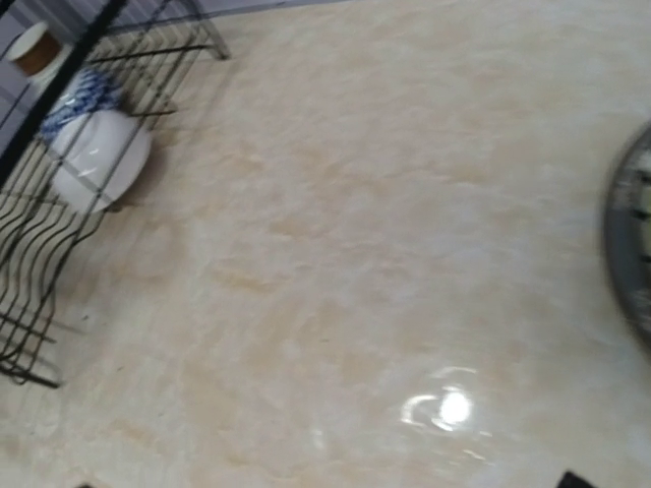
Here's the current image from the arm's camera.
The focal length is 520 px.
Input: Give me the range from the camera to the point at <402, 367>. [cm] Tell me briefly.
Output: The distance between the lens and the point at <402, 367> is 32.1 cm.
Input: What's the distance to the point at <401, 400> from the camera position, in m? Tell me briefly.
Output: In camera coordinates, the point at <401, 400> has a depth of 0.311 m.
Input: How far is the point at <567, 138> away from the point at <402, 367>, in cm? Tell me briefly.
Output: As the crow flies, the point at <567, 138> to the point at <402, 367> is 20.0 cm.
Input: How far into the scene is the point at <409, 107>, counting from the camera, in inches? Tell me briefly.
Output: The camera is separated from the point at <409, 107> by 16.5 in.
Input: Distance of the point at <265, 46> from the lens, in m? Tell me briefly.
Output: The camera sees the point at <265, 46> at a depth of 0.539 m.
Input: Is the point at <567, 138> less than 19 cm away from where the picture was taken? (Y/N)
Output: N.
